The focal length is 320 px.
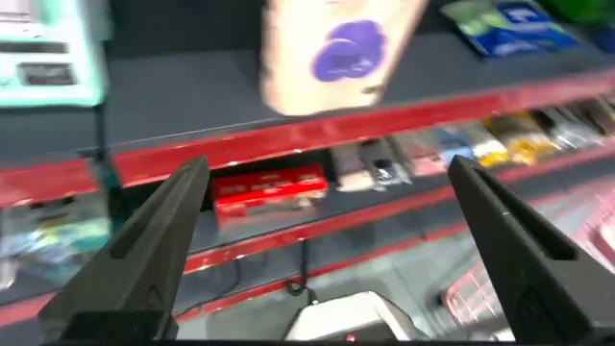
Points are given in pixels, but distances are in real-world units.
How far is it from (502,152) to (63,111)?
1.072 metres

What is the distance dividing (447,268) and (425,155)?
774 mm

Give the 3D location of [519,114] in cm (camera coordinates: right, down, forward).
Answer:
(70.8, -21.2, 103.7)

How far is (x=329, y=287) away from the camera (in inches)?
48.81

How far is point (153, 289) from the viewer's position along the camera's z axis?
0.266 ft

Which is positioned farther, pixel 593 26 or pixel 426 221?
pixel 426 221

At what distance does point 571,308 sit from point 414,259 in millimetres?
1431

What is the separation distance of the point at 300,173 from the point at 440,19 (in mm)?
404

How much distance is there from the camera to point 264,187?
0.666 metres

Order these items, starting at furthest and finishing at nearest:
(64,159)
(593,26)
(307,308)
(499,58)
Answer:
(307,308)
(593,26)
(499,58)
(64,159)

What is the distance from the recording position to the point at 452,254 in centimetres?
145.8

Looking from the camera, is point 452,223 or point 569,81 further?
point 452,223

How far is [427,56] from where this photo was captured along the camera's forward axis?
1.658 ft

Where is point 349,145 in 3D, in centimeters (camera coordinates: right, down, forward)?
(11.8, -9.1, 87.5)

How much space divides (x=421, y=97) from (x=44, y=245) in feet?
1.975

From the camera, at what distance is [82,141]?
1.041ft

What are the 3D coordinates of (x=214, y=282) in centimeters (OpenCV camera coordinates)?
(-30.3, 34.2, 103.3)

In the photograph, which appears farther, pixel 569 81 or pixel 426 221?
pixel 426 221

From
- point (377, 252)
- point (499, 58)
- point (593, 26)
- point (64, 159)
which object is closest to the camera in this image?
point (64, 159)

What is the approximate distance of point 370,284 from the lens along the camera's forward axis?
1292mm

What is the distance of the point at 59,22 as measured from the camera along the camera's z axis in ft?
0.998

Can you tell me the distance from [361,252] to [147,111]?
97.8 centimetres

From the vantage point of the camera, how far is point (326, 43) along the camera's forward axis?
1.020 feet
